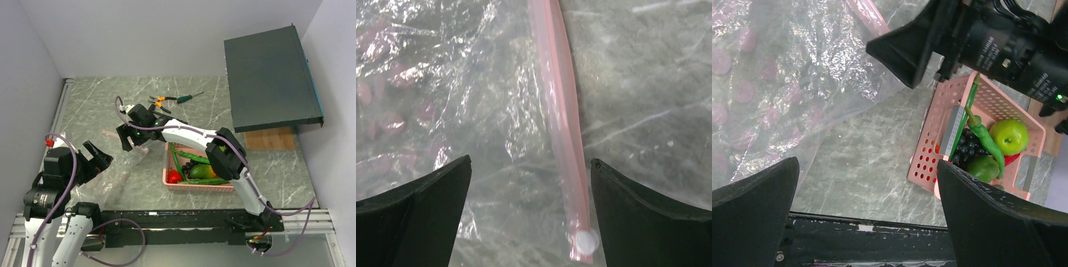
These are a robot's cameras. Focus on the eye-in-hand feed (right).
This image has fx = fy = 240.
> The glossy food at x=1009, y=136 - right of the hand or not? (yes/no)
Yes.
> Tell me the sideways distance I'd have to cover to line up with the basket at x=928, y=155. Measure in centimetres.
right 9.0
